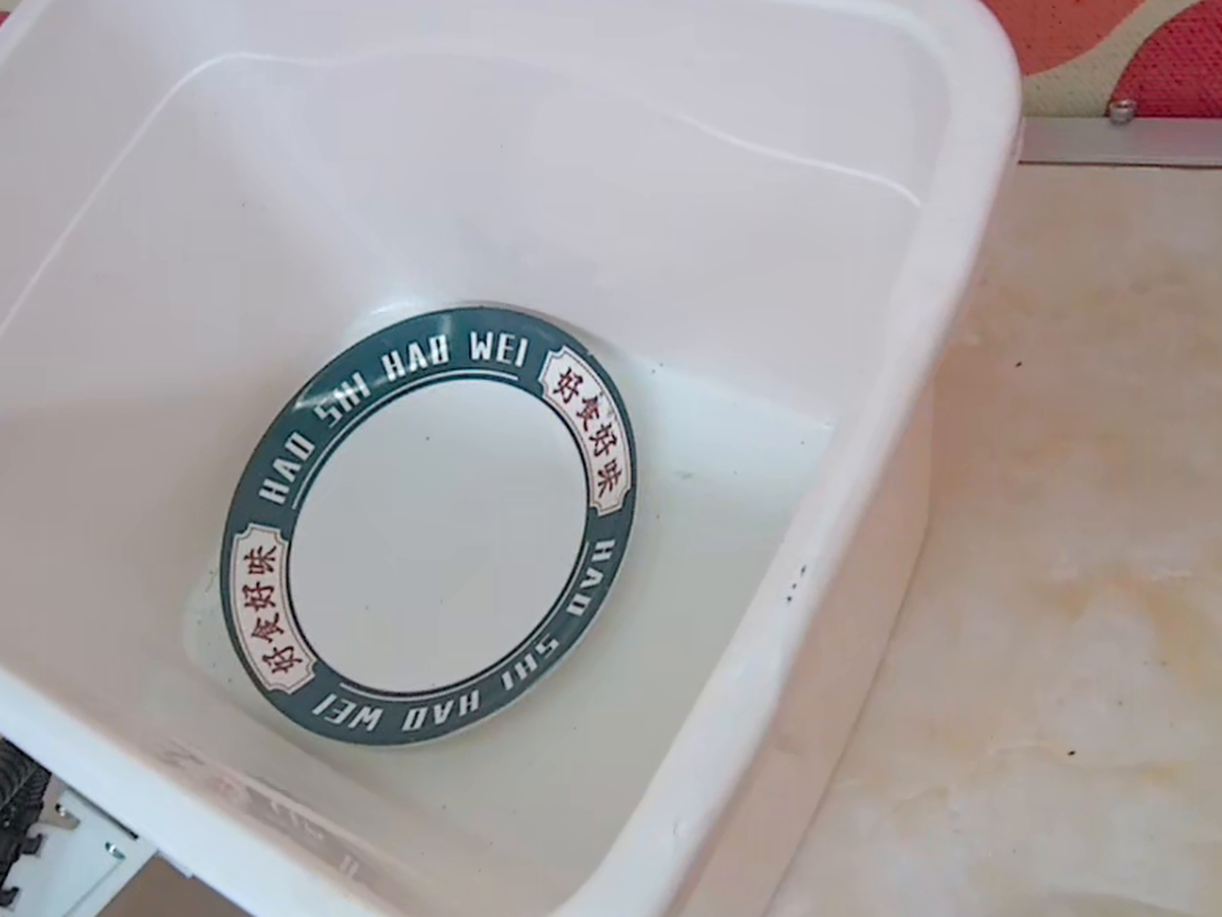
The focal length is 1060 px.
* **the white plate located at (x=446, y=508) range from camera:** 43.2 cm.
